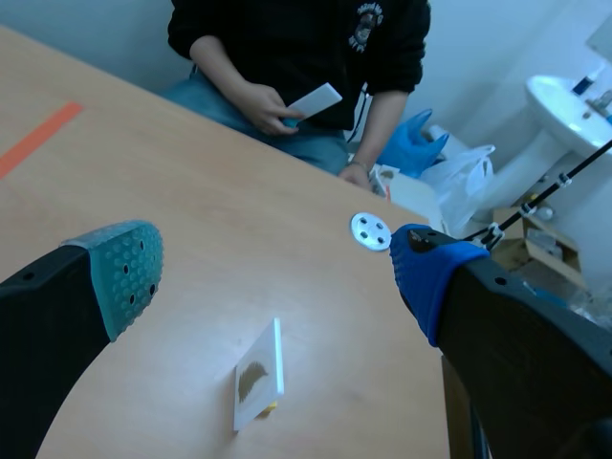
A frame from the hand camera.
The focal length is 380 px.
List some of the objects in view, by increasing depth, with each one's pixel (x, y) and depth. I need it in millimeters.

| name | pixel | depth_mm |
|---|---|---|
| white card | [259, 381] | 321 |
| orange tape strip | [50, 126] | 474 |
| white disc with holes | [368, 229] | 598 |
| white card | [326, 96] | 789 |
| white sink | [569, 119] | 1637 |
| white plastic bag | [460, 184] | 1663 |
| blue plastic bag | [406, 150] | 1702 |
| cardboard box | [514, 251] | 1730 |

